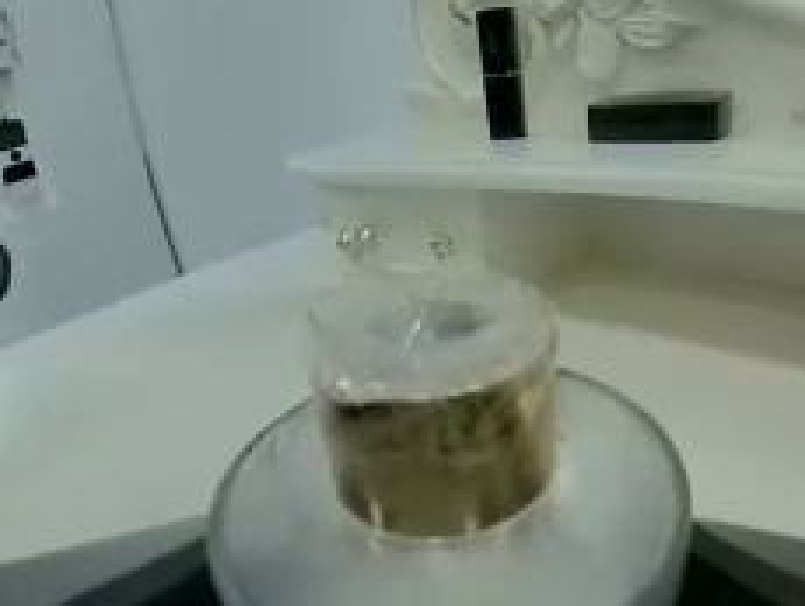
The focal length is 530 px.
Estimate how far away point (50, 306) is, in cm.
122.2
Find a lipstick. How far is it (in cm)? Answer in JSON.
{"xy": [502, 75], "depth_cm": 28.6}
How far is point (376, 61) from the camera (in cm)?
49.7
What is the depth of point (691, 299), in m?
0.27
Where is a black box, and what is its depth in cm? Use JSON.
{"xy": [656, 117], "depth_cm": 23.2}
